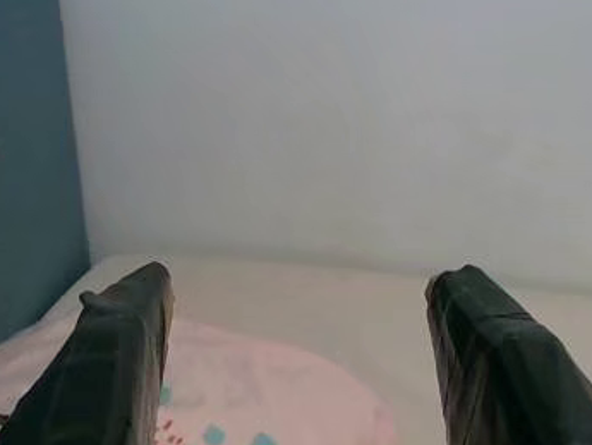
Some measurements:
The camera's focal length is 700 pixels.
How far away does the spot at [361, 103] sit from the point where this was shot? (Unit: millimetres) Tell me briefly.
Its depth is about 860 mm.
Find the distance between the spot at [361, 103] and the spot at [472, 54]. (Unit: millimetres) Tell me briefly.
My estimate is 139 mm.
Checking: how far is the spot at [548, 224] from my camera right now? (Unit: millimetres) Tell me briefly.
Maybe 892 mm.
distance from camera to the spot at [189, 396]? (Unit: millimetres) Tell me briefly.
Depth: 522 mm.
